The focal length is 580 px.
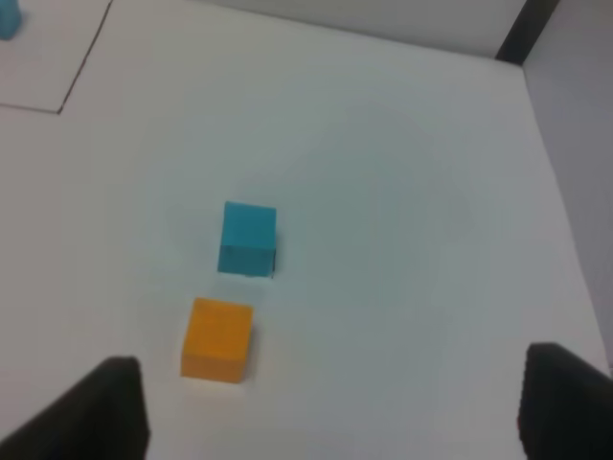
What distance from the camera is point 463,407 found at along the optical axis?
16.31 inches

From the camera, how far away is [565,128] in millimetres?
582

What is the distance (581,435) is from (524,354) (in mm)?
381

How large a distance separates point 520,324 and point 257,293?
213 mm

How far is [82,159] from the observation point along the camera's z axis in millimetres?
493

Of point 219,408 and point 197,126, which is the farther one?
point 197,126

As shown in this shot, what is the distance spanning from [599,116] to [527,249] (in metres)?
0.140

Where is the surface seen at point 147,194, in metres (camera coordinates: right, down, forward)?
(-0.130, -0.033, 0.483)

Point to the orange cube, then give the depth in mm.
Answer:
(217,338), 374 mm

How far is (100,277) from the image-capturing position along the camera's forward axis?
0.428m

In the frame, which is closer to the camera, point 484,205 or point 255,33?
point 484,205

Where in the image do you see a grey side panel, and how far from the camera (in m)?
(575, 115), 0.568 m

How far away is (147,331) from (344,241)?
7.00 inches

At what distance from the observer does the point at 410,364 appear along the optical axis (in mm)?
429

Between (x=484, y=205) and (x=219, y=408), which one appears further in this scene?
(x=484, y=205)

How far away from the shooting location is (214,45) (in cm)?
62.5

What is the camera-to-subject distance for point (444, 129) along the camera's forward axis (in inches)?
23.76

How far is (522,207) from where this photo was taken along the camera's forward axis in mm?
550

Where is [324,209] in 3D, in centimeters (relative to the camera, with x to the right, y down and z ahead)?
(1.8, -2.2, 50.9)
